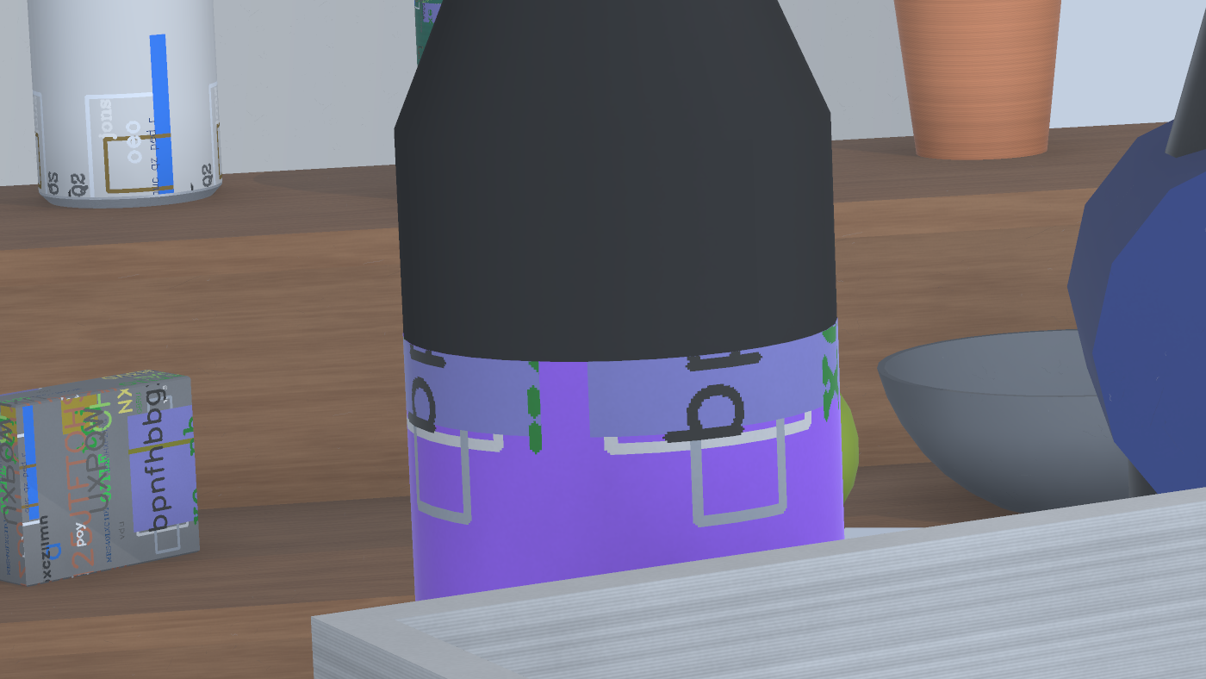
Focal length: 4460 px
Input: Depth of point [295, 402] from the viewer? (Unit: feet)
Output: It's 6.2 feet away.
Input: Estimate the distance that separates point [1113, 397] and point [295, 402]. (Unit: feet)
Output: The distance is about 2.8 feet.
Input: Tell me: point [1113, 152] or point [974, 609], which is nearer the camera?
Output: Looks like point [974, 609].
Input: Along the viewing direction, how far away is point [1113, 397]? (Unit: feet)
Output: Point [1113, 397] sits about 3.5 feet away.
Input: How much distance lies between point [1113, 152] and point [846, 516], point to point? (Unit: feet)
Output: Straight line: 0.6 feet.
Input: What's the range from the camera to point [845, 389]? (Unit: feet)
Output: Point [845, 389] sits about 6.3 feet away.
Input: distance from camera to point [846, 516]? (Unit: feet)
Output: About 6.0 feet from the camera.
